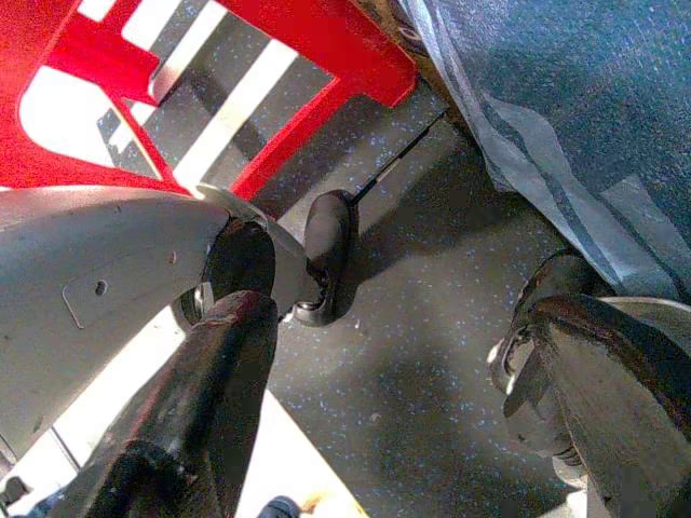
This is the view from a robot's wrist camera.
What's the distance between the smooth grey body shell at (x=97, y=280) and the spot at (x=405, y=391)? In cm, please. Format: JSON
Answer:
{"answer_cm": 54.2}
What's the depth to the smooth grey body shell at (x=97, y=280)? In cm, please. Format: JSON
Answer:
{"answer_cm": 17.7}
Length of the straight line joining the spot at (x=179, y=158) and the spot at (x=270, y=350)? In cm, please. Format: JSON
Answer:
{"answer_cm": 74.8}
Please tell me the depth of the spot at (x=270, y=350) as seen from the camera. In cm, please. Format: JSON
Answer:
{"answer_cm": 9.0}
depth check: the spot at (x=313, y=459) vs the spot at (x=492, y=275), which is farther
Format: JSON
Answer:
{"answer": "spot at (x=313, y=459)"}
